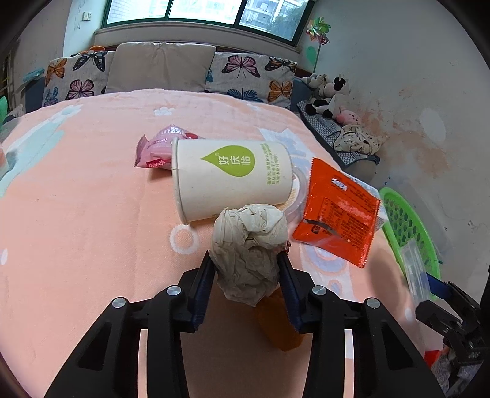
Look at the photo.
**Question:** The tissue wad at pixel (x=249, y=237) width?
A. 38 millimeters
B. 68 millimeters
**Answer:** A

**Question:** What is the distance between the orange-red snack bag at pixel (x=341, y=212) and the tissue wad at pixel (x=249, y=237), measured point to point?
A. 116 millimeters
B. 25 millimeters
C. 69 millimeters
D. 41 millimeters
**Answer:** A

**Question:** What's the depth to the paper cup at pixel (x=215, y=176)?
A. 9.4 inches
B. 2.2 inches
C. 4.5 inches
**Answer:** C

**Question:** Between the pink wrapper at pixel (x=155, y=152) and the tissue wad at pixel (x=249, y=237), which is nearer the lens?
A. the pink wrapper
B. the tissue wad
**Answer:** B

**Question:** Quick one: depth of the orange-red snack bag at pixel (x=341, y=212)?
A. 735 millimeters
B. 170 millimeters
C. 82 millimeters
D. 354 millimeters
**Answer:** B

